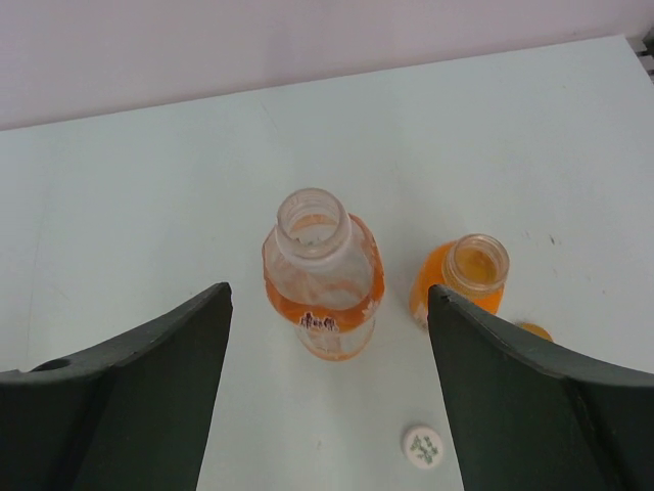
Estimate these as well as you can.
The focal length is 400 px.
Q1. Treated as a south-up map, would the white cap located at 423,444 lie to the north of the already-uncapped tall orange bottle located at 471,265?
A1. yes

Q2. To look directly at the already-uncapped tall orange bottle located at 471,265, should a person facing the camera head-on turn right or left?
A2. left

